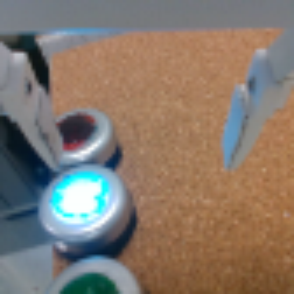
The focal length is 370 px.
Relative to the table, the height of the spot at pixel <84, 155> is 35 mm.
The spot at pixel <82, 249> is 24 mm above the table.
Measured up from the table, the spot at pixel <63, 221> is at 42 mm.
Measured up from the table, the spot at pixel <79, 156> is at 35 mm.
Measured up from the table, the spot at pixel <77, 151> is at 38 mm.
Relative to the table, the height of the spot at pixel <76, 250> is 22 mm.
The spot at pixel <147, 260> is 0 mm above the table.
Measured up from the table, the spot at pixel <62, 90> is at 0 mm.
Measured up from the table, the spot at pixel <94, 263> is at 36 mm.
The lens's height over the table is 254 mm.
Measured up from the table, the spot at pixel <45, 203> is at 44 mm.
